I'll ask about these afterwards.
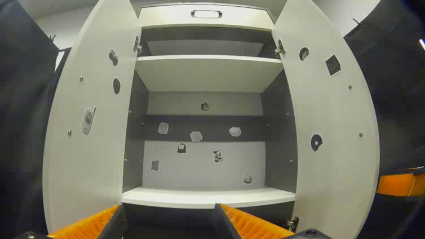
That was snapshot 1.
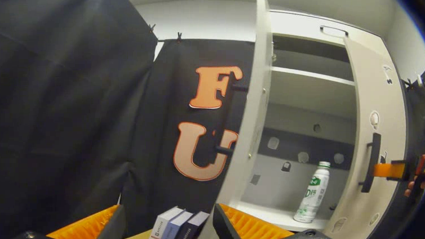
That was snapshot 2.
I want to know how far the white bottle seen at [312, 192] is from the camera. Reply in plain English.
Around 407 mm.
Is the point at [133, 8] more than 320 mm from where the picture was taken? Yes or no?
Yes
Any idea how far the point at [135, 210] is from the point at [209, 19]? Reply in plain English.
Best guess: 1835 mm.
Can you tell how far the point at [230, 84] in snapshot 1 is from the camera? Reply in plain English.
About 701 mm from the camera.
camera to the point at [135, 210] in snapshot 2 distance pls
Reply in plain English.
I'd say 872 mm.
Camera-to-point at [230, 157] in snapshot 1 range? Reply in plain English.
I'd say 705 mm.
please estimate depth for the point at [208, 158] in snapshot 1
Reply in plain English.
692 mm.
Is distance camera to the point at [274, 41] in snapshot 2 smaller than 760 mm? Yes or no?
Yes
